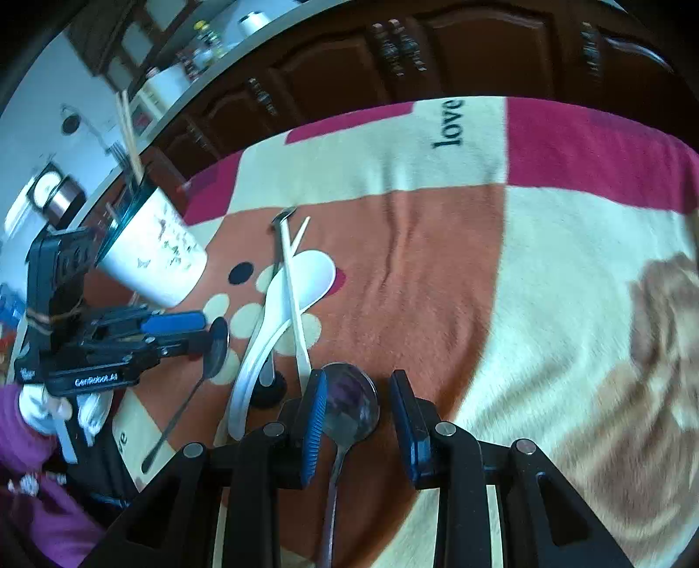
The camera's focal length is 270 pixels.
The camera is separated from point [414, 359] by 5.4 in.
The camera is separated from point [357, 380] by 4.7 in.
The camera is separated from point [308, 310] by 7.2 in.
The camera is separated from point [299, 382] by 6.2 in.
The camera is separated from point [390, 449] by 4.5 in.
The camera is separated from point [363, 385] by 4.7 in.
